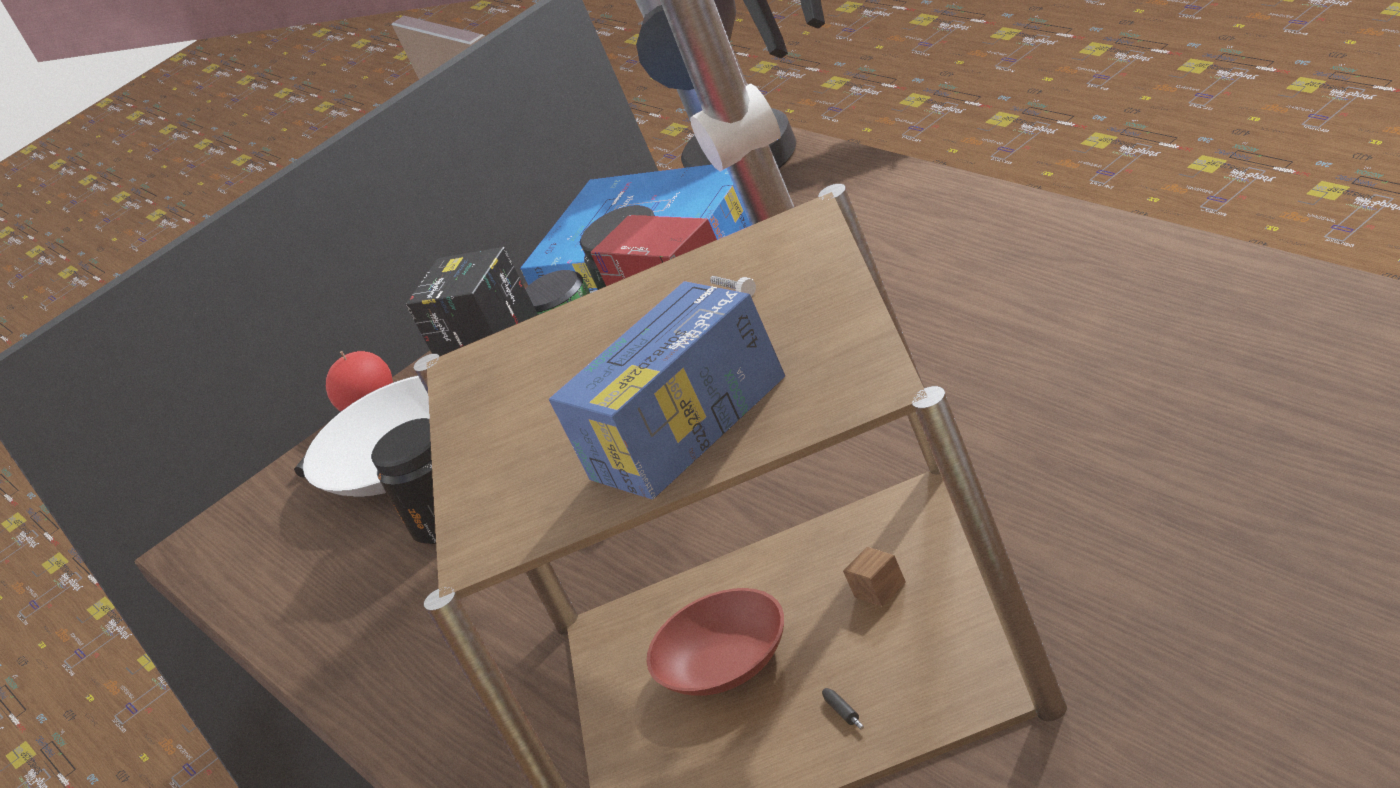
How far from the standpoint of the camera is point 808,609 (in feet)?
5.407

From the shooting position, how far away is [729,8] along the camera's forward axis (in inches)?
88.77

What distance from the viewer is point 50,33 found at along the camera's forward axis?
22.427 ft

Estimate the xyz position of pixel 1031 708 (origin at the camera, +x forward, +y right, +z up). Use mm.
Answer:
(1466, 229, -217)

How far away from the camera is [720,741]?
1.561 meters

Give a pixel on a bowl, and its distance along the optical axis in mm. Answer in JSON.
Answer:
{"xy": [716, 642], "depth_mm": 1651}

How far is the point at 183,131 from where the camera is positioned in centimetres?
585.7

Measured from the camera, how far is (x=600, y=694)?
1660mm

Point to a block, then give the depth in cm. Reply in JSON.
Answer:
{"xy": [874, 576], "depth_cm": 160.4}

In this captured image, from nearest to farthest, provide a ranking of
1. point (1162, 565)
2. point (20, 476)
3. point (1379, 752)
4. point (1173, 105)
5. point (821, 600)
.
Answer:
point (1379, 752) < point (1162, 565) < point (821, 600) < point (1173, 105) < point (20, 476)

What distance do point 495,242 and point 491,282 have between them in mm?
754

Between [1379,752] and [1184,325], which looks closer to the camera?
[1379,752]

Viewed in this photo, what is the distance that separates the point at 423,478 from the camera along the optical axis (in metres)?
1.898

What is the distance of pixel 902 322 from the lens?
1.951 meters

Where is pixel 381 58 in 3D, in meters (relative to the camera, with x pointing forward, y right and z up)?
(5.731, -0.861, 0.907)

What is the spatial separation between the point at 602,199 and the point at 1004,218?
45.7cm

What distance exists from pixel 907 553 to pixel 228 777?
192.4 cm

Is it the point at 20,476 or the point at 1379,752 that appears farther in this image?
the point at 20,476

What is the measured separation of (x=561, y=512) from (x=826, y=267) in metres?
0.278
